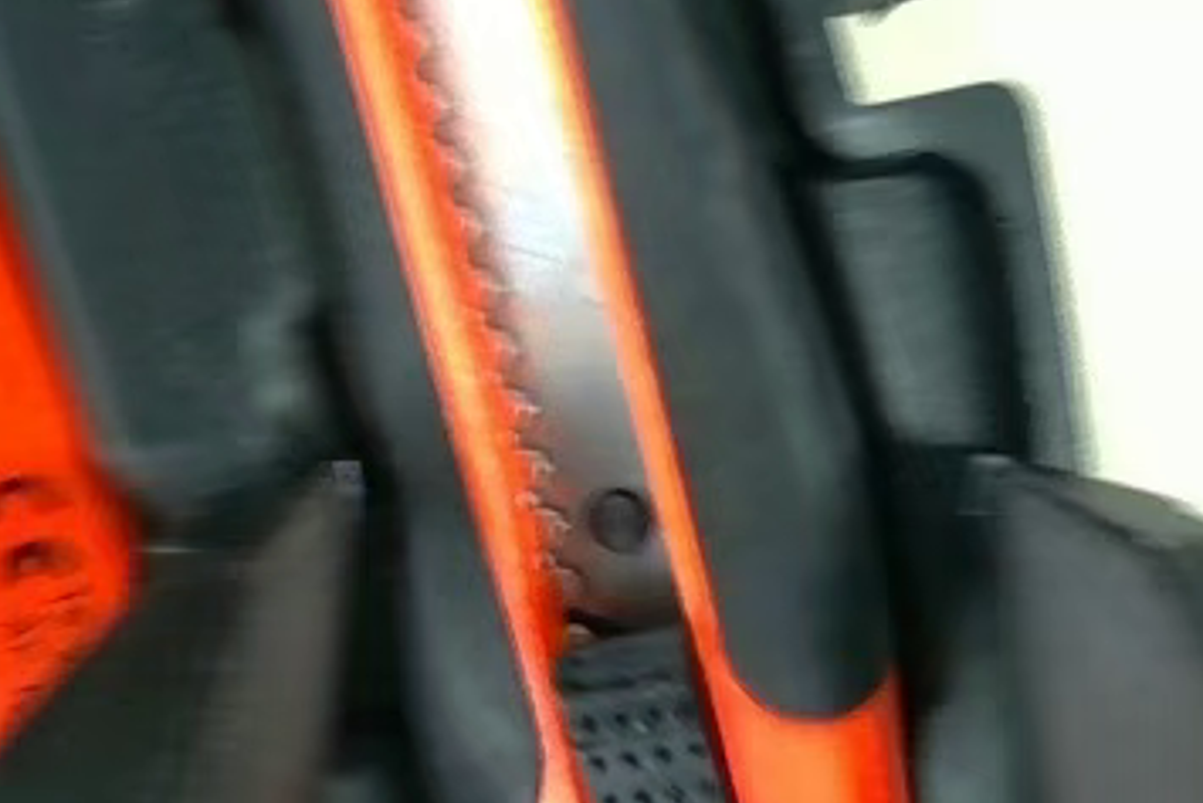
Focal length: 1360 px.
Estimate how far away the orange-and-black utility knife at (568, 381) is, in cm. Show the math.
True size ≈ 3.4 cm
Edge pixels: (371, 428), (817, 324)
Size in the image = √((817 - 371)² + (428 - 324)²) = 458 px
Depth = focal length × true size / size in the image = 1360 × 3.4 / 458 = 10.1 cm
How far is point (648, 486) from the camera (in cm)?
10.1
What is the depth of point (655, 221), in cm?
9.6
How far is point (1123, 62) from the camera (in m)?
0.109
